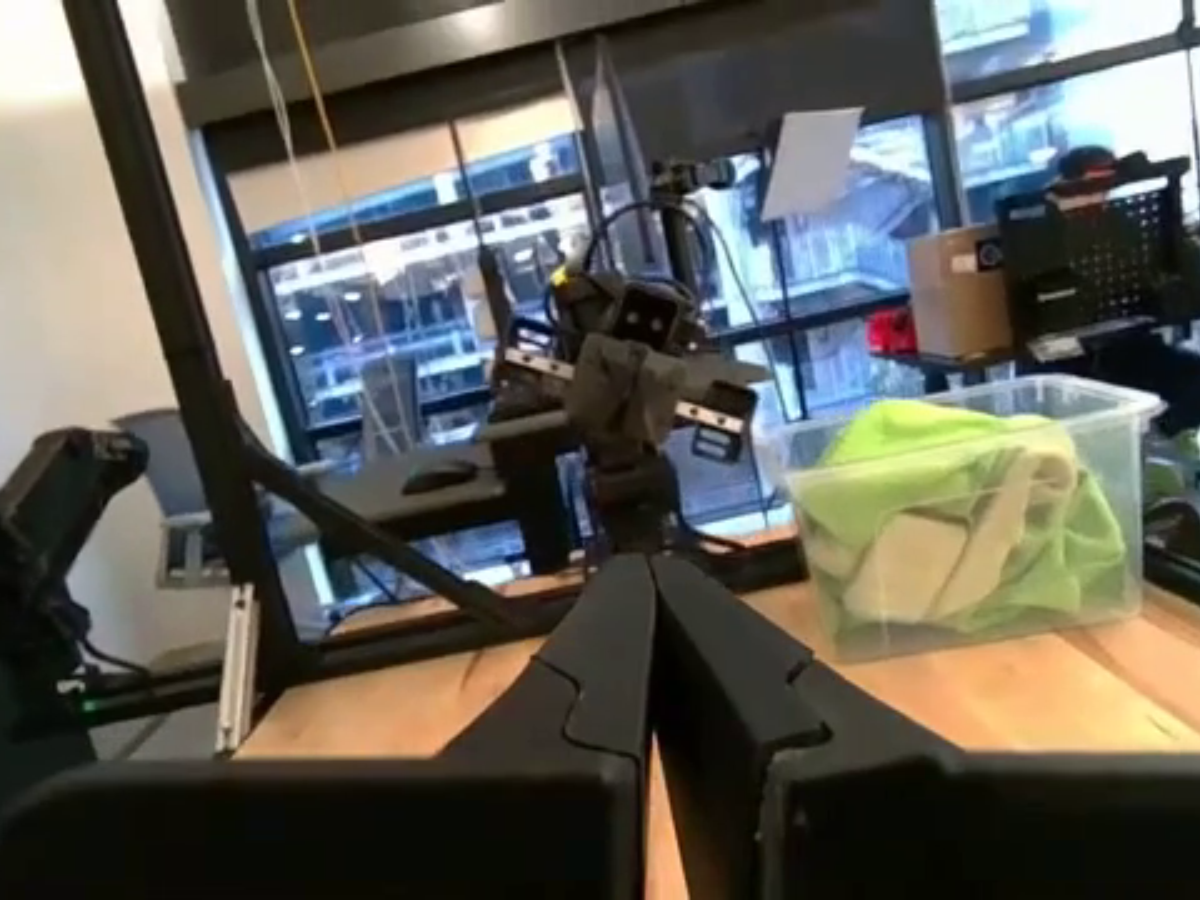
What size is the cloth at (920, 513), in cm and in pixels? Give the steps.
Physical size ≈ 22.1 cm
Edge pixels: (795, 502), (1121, 533)
Apparent size = √((1121 − 795)² + (533 − 502)²) = 327 px
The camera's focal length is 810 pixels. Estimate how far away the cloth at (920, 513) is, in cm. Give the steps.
Depth = focal length × physical size ÷ apparent size = 810 × 22.1 ÷ 327 = 54.7 cm
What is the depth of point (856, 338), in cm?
376.4
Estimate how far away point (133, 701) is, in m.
0.797
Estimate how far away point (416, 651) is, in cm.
77.9
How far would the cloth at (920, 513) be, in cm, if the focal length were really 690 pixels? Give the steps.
Depth = focal length × physical size ÷ apparent size = 690 × 22.1 ÷ 327 = 46.6 cm
